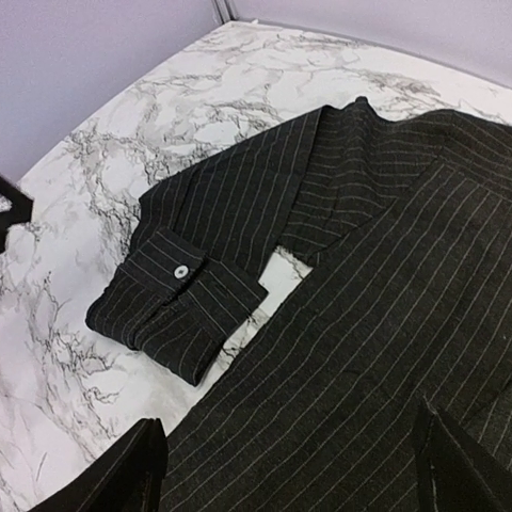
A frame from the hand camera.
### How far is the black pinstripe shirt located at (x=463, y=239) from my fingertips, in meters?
Something like 0.205 m.

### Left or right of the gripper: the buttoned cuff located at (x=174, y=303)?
For the buttoned cuff located at (x=174, y=303), it's left.

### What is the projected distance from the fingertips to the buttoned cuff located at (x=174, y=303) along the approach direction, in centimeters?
Approximately 15.3 cm.

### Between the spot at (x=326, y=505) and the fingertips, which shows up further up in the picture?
In the picture, the fingertips appear further up.

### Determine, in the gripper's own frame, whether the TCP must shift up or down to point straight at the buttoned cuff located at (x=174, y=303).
Shift down.

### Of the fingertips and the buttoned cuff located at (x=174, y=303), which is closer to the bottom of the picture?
The fingertips are closer to the bottom edge than the buttoned cuff located at (x=174, y=303).

